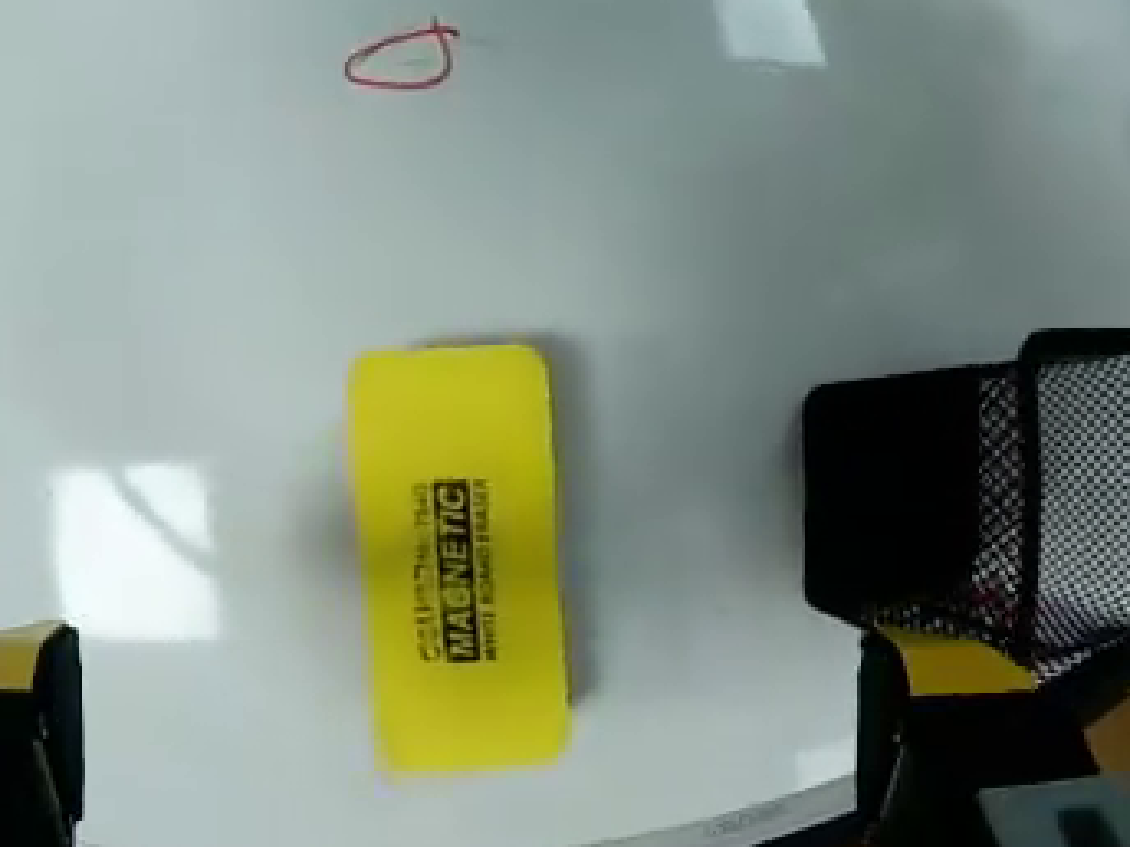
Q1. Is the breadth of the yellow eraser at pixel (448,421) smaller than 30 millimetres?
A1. Nope.

